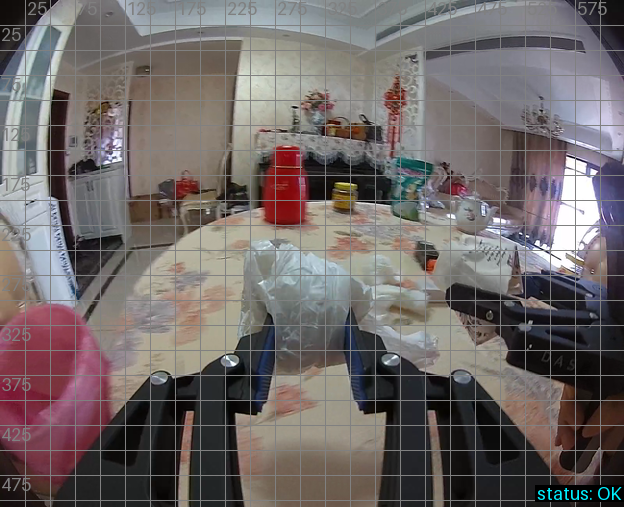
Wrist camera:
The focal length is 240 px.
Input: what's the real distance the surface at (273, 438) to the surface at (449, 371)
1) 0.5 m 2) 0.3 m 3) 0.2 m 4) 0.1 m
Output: 3)
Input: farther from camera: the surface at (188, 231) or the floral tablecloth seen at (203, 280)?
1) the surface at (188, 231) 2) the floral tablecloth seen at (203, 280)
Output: 1)
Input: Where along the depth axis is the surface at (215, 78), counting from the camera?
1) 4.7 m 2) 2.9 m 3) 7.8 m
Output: 2)
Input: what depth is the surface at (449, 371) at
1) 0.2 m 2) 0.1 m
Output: 1)
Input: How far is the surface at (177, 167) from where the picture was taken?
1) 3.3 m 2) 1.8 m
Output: 1)
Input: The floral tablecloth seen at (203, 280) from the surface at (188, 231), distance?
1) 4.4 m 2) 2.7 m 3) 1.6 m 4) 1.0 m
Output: 2)
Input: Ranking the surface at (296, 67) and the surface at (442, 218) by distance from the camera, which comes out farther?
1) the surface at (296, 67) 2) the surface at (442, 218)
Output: 1)
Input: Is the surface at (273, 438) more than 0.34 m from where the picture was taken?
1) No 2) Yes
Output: 1)
